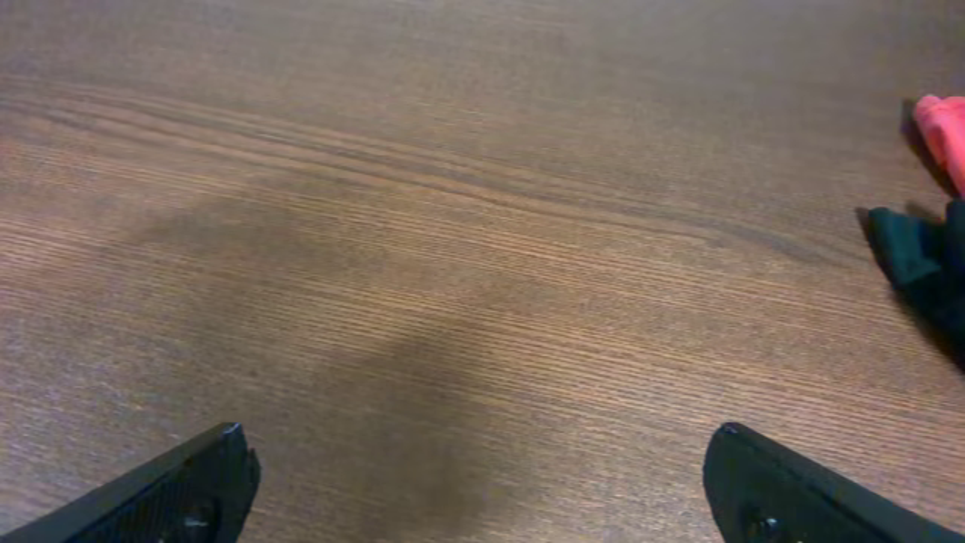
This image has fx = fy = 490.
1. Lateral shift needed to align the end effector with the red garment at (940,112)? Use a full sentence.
The off-center distance of the red garment from the gripper centerline is 11.3 inches to the right.
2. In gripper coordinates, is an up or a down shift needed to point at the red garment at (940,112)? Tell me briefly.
It's up in the gripper's frame.
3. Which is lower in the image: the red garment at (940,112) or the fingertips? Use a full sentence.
In the image, the fingertips appear lower than the red garment at (940,112).
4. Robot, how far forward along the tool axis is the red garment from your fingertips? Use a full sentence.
The forward distance from the fingertips along the gripper's pointing direction to the red garment is 9.8 inches.
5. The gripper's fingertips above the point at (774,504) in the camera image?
Yes.
